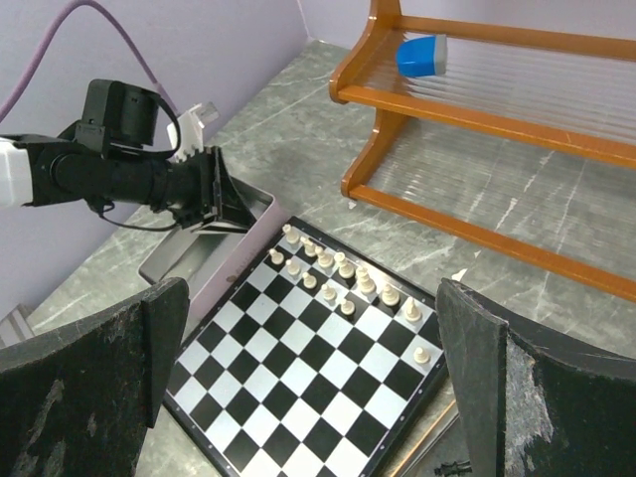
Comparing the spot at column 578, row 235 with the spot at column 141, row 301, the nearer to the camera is the spot at column 141, row 301.
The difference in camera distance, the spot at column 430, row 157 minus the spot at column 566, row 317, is 161 mm.
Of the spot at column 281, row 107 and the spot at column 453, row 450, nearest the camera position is the spot at column 453, row 450.
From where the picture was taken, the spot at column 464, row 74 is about 450 mm away.
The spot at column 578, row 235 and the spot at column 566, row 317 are 100 mm apart.
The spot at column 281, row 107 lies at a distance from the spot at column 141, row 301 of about 687 mm.
